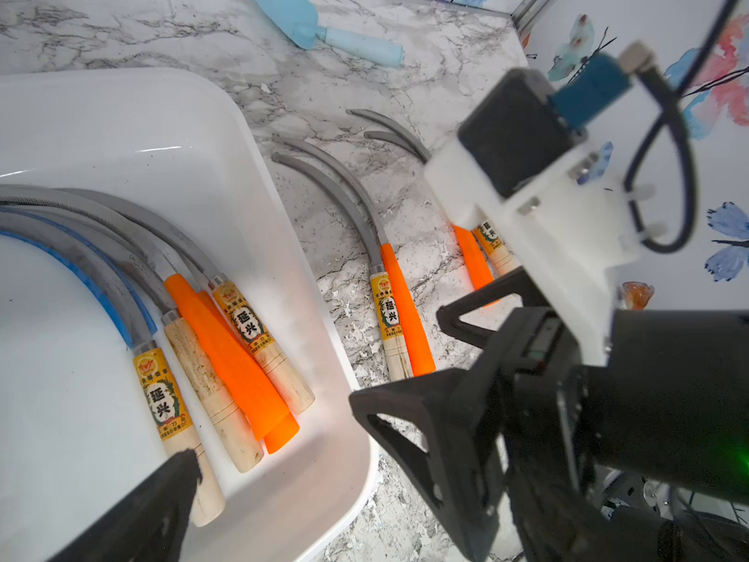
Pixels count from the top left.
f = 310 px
How much do I need to move up or down, in my own frame, to center the gripper on the wood-handled sickle at (7, 221)? 0.9 in up.
What's the along-axis gap between the gripper tips and the wood-handled sickle at (7, 221)? Approximately 6.7 in.
Which is closer to the manipulator's fingertips, the white tray at (25, 439) or the labelled wooden handle at (225, 414)? The labelled wooden handle.
Relative to the TCP, is the wood-handled sickle at (7, 221) off to the right? Nope.
